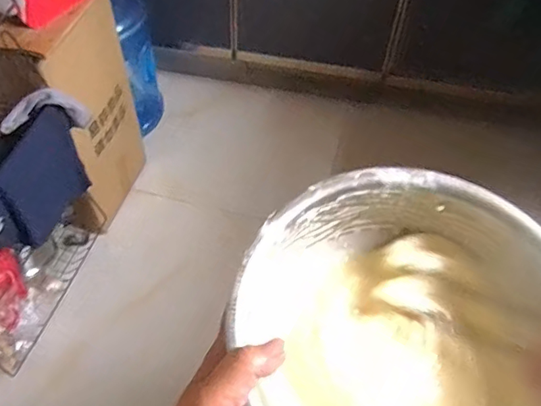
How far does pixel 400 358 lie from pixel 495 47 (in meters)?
0.943

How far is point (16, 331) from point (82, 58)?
554 mm

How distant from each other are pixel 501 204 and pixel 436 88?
92.2 cm

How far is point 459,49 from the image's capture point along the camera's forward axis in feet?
3.847

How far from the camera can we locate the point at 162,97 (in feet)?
4.500

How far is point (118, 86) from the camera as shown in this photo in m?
1.082

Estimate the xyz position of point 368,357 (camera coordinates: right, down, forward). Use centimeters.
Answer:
(6.6, 10.7, 36.8)

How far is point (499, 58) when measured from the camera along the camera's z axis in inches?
44.48

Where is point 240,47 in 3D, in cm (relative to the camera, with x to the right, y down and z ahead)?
(-8.2, -39.7, 133.3)

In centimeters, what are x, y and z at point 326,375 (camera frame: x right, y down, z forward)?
(3.6, 11.7, 35.9)

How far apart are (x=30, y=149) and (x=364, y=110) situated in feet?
2.663

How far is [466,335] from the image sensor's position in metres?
0.378

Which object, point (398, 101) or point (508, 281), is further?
point (398, 101)

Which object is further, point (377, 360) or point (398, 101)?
point (398, 101)

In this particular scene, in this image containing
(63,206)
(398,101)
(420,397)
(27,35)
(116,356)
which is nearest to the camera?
(420,397)

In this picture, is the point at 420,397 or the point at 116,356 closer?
the point at 420,397

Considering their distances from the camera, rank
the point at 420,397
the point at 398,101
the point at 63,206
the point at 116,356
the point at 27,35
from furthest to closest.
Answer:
the point at 398,101
the point at 116,356
the point at 63,206
the point at 27,35
the point at 420,397

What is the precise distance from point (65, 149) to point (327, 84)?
0.700 meters

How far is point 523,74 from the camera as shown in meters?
1.098

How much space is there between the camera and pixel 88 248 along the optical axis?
1116mm

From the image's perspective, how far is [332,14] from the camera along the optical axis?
4.055 feet

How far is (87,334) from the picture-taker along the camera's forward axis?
105.0cm

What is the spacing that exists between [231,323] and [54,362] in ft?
2.838
